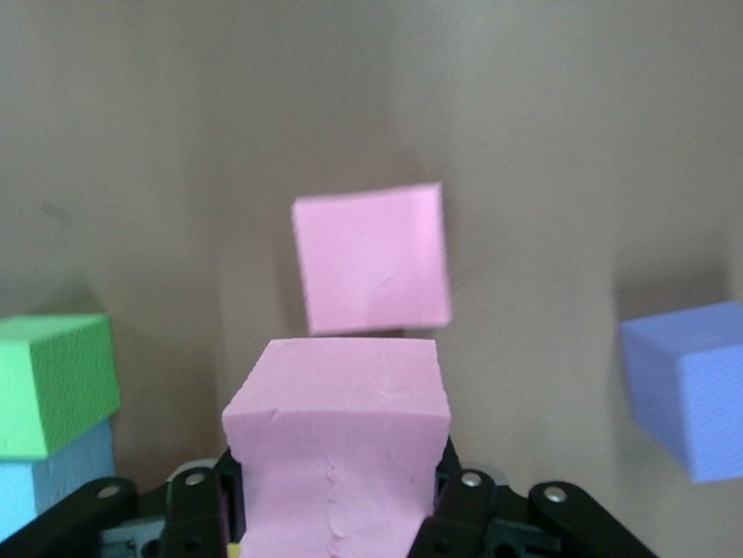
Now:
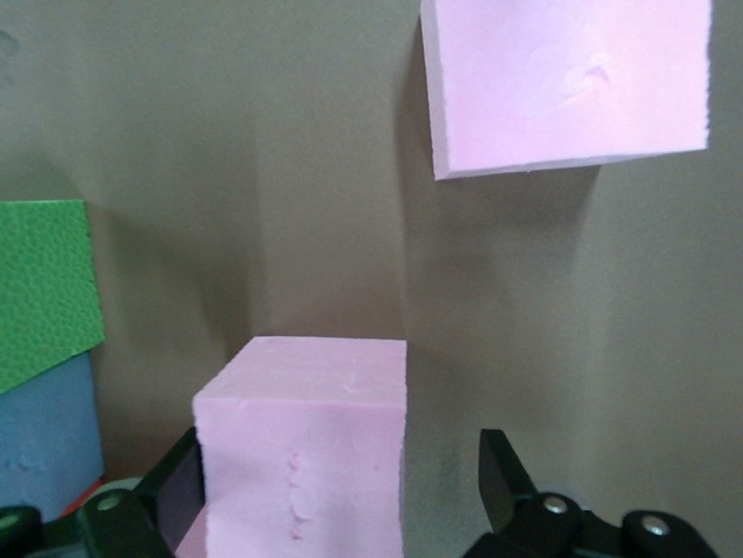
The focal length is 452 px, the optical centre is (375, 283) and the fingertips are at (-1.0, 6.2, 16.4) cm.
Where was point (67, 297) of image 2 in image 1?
[97, 380]
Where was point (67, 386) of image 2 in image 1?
[95, 441]
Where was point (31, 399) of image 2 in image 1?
[73, 450]
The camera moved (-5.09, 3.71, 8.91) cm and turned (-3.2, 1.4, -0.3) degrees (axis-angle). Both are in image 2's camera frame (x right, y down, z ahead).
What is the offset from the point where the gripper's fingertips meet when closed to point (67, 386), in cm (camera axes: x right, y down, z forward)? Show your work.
Same point in image 1: (95, 441)
Lens distortion: small
Without the rotation = (95, 441) rotated by (3.2, -1.4, 0.3) degrees = (84, 414)
Shift in y = 414 - 386 = 28 px
Pixels from centre = 414 - 283 = 131 px
Depth = (focal length · move down - pixels from centre · move ahead) / shift = (452 · 3.71 - 131 · 8.91) / 28 = (1676.92 - 1167.21) / 28 = 509.71 / 28 = 18.2 cm
Right of the camera = (x - centre x) · depth / focal length = (67 - 375) · 18.2 / 452 = -12.4 cm
Down from the camera = (y - centre y) · depth / focal length = (386 - 283) · 18.2 / 452 = 4.1 cm
Offset = (right, down, depth) - fingertips = (-12.4, 4.1, 18.2) - (-1.0, 6.2, 16.4) = (-11.4, -2.1, 1.8) cm
If I closed now, would that point be between the fingertips? no
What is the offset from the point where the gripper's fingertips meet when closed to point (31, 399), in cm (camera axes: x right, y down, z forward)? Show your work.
Same point in image 1: (73, 450)
Lens distortion: small
Without the rotation = (73, 450) rotated by (3.2, -1.4, 0.3) degrees = (62, 423)
Shift in x = 62 - 31 = 31 px
Pixels from centre = 62 - 375 = -313 px
Depth = (focal length · move right - pixels from centre · move ahead) / shift = (452 · (-5.09) - (-313) · 8.91) / 31 = (-2300.68 - (-2788.83)) / 31 = 488.15 / 31 = 15.7 cm
Right of the camera ≈ -12.1 cm
Down from the camera ≈ 4.1 cm
Offset = (right, down, depth) - fingertips = (-12.1, 4.1, 15.7) - (-1.0, 6.2, 16.4) = (-11.1, -2.1, -0.7) cm
If I closed now, would that point be between the fingertips? no
